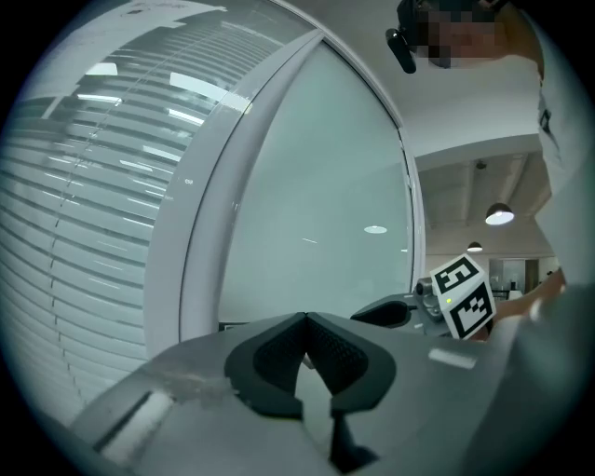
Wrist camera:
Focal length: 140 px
camera range to the point at (179, 280) (inches) ... 3
camera range to the point at (217, 254) (inches) ... 5
camera range to the point at (416, 177) (inches) ... 27
camera range to the point at (199, 215) (inches) ... 4
camera range to the point at (372, 249) (inches) ... 14
camera range to the point at (206, 251) (inches) ... 4
the point at (220, 140) camera distance (inches) ... 4
